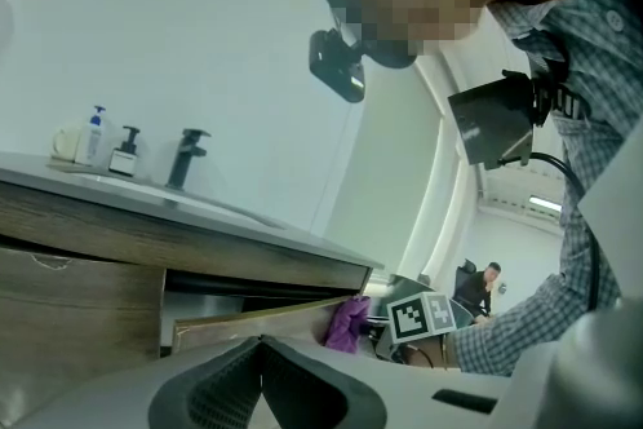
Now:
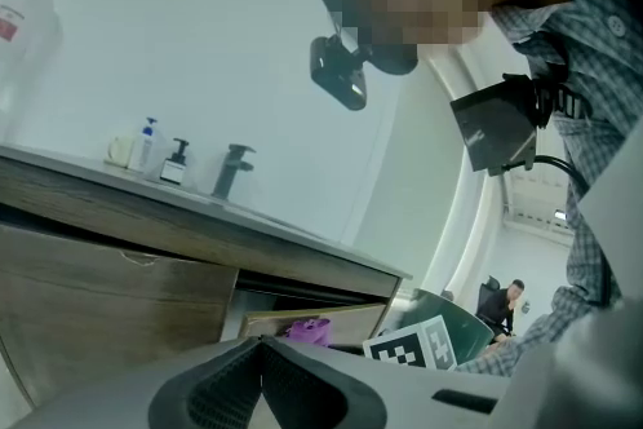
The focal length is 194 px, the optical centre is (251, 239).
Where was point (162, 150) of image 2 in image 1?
[111, 140]
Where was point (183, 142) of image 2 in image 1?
[134, 130]
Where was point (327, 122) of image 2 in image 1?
[292, 104]
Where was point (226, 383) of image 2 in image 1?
on the gripper
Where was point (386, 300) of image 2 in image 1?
[355, 292]
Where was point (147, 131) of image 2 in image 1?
[95, 120]
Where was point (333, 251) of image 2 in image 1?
[282, 242]
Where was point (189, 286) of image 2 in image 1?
[111, 291]
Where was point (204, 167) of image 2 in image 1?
[157, 155]
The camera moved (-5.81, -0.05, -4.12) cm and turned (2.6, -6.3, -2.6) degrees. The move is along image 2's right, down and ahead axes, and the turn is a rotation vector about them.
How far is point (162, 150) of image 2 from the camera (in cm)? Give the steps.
Match in image 1: (111, 140)
Lens distortion: too large to triangulate
Depth: about 58.4 cm
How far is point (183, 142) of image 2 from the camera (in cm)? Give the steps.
Match in image 1: (134, 130)
Lens distortion: too large to triangulate
Depth: about 57.4 cm
